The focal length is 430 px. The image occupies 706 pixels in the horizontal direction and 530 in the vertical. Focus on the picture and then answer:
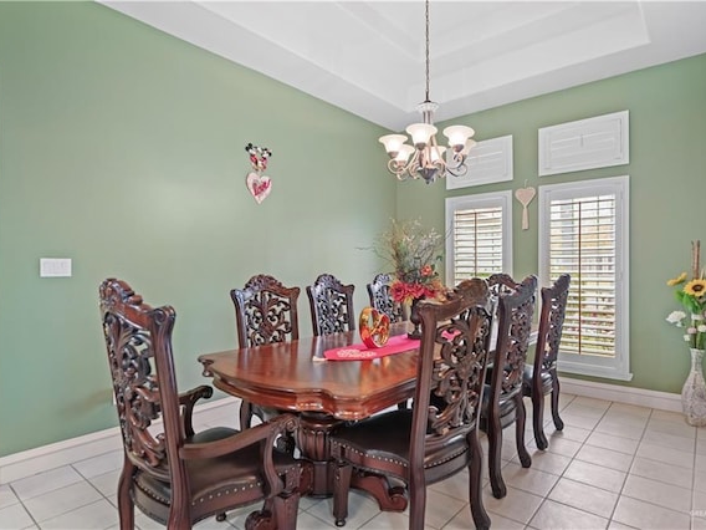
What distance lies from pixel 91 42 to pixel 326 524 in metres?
3.38

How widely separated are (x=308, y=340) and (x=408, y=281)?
77cm

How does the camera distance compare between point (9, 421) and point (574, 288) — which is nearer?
point (9, 421)

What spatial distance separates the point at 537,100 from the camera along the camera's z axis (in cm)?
451

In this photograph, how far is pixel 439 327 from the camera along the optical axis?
175cm

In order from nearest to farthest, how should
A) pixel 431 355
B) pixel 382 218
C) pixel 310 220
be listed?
pixel 431 355 → pixel 310 220 → pixel 382 218

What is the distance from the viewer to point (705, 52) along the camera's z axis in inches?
140

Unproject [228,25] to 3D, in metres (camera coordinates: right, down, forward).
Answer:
(-0.95, -1.82, 3.32)

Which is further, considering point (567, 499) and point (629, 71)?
point (629, 71)

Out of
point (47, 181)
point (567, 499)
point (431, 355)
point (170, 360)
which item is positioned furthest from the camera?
point (47, 181)

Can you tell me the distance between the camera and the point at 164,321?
1.38 m

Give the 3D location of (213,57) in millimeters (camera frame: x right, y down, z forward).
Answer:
(-1183, -1756, 3705)

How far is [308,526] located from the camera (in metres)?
2.15

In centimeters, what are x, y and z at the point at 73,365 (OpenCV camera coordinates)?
(-187, 67, 295)

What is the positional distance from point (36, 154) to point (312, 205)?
240 cm

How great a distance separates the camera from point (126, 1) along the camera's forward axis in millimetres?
3036

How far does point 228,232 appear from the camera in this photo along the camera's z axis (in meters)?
3.82

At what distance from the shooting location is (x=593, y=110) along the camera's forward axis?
4149mm

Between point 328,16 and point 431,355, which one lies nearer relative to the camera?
point 431,355

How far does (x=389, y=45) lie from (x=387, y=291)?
2.41 metres

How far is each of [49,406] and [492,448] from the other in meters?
2.77

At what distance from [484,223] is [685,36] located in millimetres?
2333

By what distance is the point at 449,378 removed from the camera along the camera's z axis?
6.03 feet
